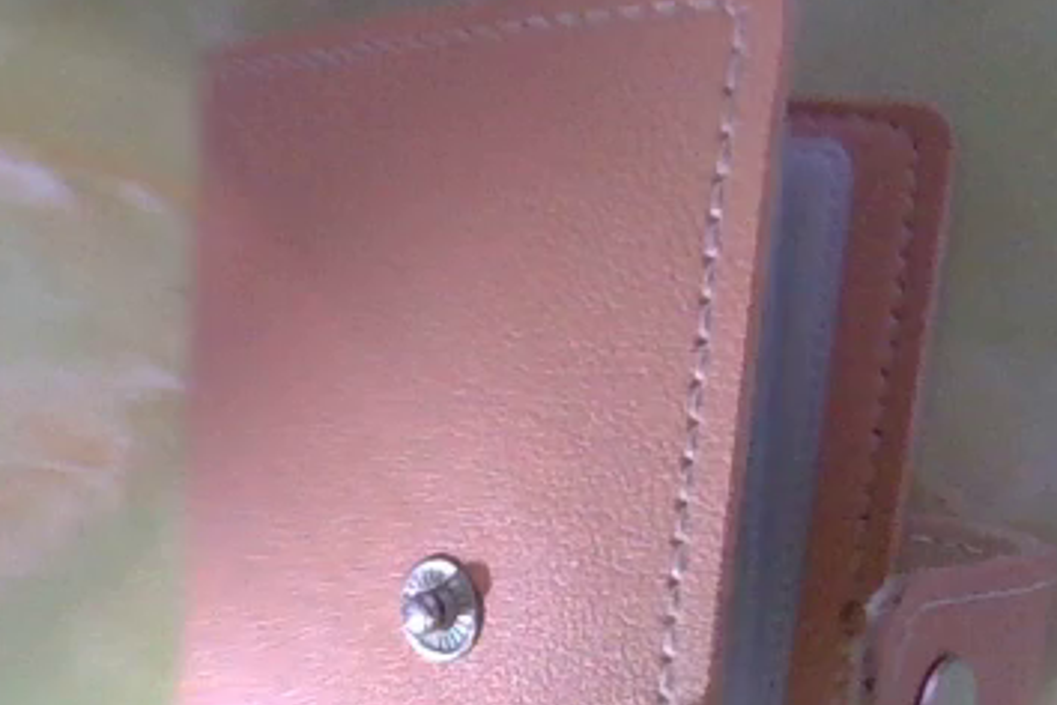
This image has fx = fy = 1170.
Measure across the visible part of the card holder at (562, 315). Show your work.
Physical span ≈ 7.3 cm
Edge pixels: (192, 461), (909, 448)
Span in pixels = sqrt((909 - 192)^2 + (461 - 448)^2) = 717 px
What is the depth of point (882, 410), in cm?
10.9
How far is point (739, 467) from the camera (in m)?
0.088
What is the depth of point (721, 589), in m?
0.088
